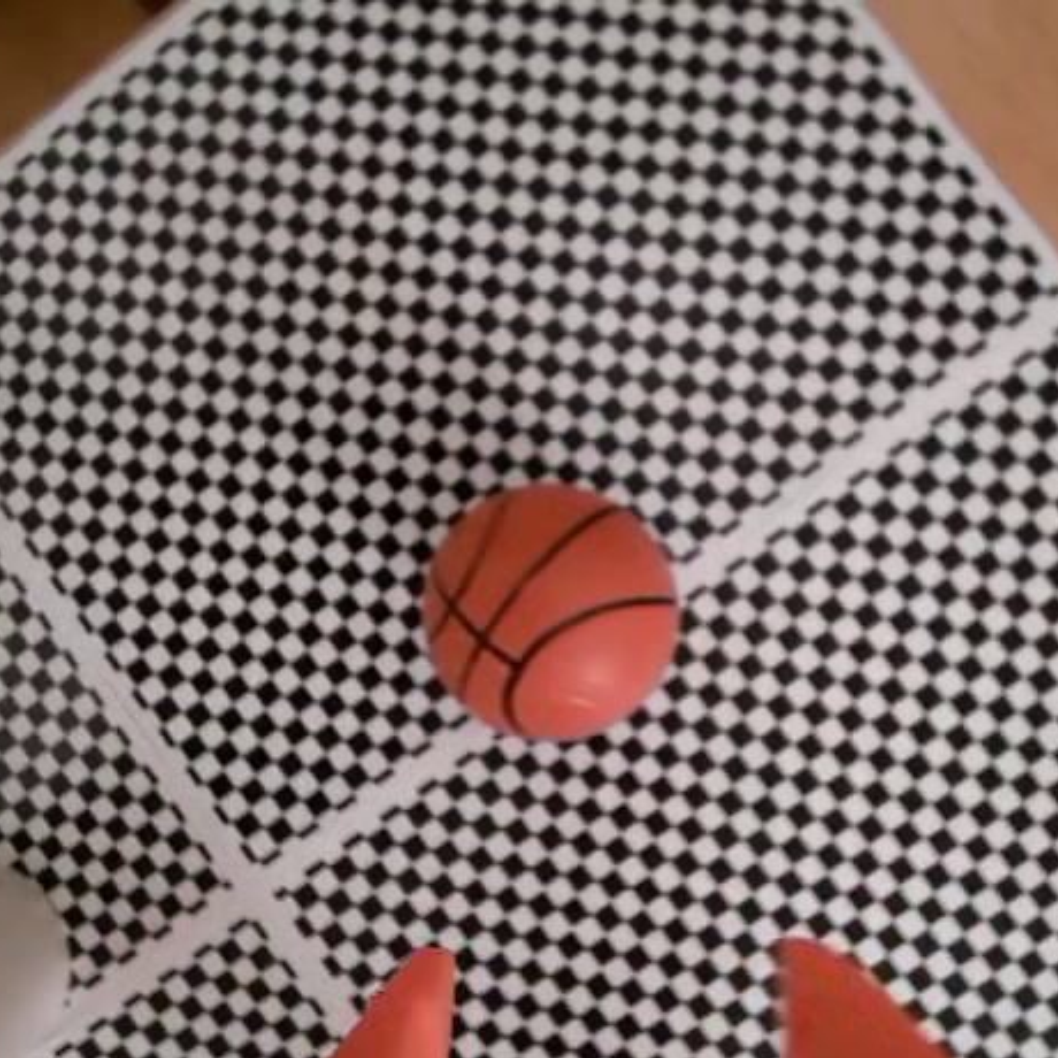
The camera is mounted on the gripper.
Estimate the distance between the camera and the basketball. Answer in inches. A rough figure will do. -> The distance from the camera to the basketball comes out to 7 in.
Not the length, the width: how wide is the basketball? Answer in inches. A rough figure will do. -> A grasp on the basketball requires a jaw opening of about 2 in.
